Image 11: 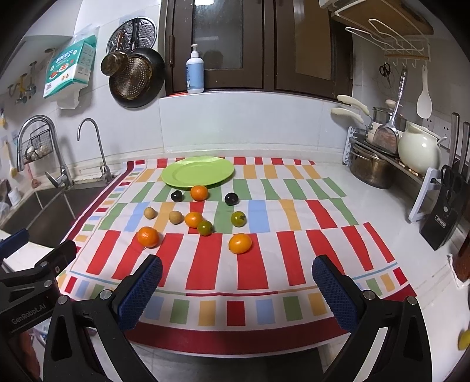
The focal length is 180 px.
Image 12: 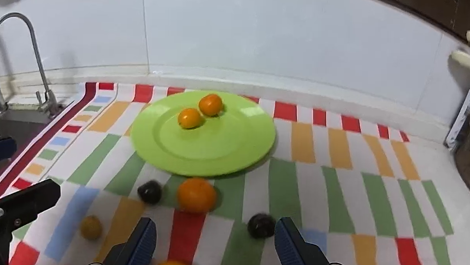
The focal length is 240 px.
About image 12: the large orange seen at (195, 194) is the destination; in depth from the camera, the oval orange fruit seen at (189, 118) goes closer
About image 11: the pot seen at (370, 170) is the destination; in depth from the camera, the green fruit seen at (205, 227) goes farther
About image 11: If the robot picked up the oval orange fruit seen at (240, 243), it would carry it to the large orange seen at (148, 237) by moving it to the left in the frame.
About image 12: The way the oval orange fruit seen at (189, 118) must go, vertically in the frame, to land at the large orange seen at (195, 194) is down.
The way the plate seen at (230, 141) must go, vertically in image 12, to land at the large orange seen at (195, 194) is down.
